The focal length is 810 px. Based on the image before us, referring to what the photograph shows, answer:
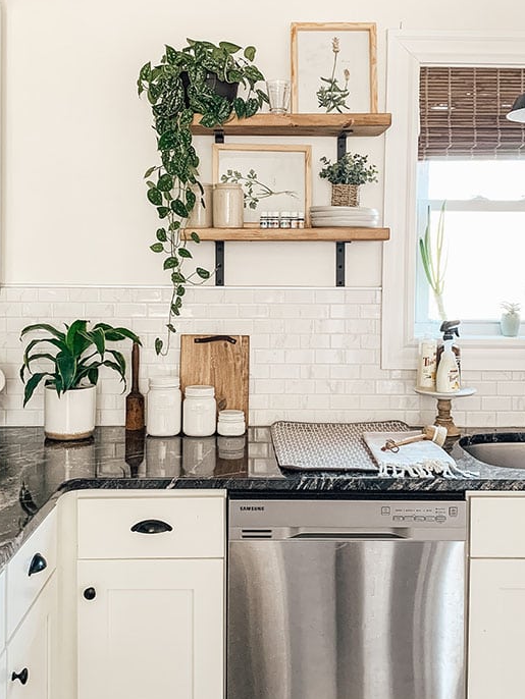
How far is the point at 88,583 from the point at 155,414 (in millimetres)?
628

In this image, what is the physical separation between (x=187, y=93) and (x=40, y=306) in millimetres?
883

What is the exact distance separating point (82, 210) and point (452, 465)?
1480 millimetres

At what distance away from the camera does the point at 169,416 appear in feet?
8.72

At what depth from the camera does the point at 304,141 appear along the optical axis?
2.77 m

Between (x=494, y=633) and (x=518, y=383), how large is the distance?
36.9 inches

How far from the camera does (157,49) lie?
2.73m

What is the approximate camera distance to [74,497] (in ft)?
7.15

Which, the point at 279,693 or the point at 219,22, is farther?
the point at 219,22

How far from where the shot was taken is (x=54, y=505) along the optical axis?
2.08m

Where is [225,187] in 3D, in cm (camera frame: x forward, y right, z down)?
(263, -12, -53)

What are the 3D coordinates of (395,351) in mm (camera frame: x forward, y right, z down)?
(2843, 462, 4)

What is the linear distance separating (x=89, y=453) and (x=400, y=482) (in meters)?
0.92

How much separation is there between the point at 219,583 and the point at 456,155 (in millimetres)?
1664

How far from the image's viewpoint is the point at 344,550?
2.19 m

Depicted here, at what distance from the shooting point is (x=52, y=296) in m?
2.78

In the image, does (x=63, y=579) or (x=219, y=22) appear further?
(x=219, y=22)

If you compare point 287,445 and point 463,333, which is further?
point 463,333

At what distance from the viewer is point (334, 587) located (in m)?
2.19

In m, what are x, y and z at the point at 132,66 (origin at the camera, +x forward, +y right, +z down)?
(2.73, -0.45, -0.97)

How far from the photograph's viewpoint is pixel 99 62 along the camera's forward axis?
2.73 m
